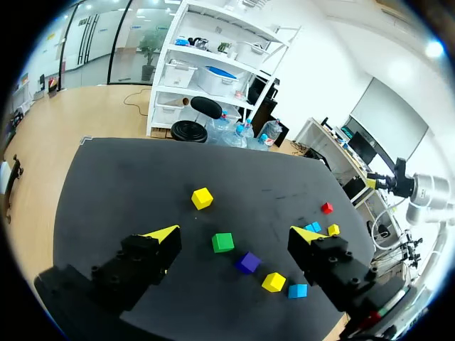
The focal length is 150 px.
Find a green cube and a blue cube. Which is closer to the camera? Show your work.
Green cube: at (223, 243), depth ≈ 24.2 cm
Blue cube: at (297, 290), depth ≈ 21.5 cm
Comparison: 21.5 < 24.2
Closer: blue cube
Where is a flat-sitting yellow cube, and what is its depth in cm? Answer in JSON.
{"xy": [334, 230], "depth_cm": 39.4}
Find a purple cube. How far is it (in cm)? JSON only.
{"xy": [249, 262], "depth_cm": 23.2}
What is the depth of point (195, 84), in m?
1.389
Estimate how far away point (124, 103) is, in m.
1.608
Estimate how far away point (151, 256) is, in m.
0.062
